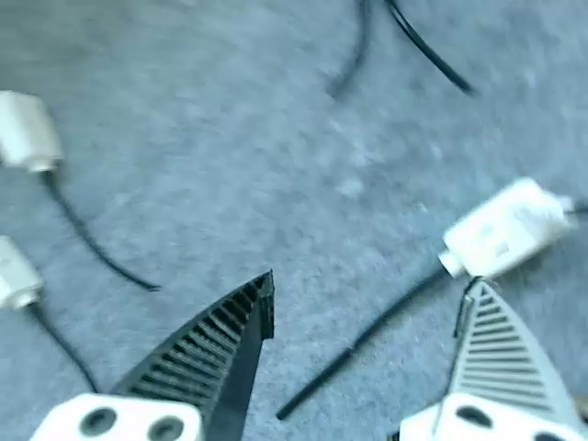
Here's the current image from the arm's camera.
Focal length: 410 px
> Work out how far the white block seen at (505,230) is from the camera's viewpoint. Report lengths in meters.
It's 0.201 m away.
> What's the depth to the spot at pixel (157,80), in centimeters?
Maybe 27.2 cm.
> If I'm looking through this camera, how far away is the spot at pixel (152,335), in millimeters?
277 mm or so.
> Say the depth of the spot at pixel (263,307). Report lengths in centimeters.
Depth: 12.0 cm.
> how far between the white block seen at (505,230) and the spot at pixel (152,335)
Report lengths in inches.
The distance is about 8.8 in.
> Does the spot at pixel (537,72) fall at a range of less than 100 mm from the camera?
no
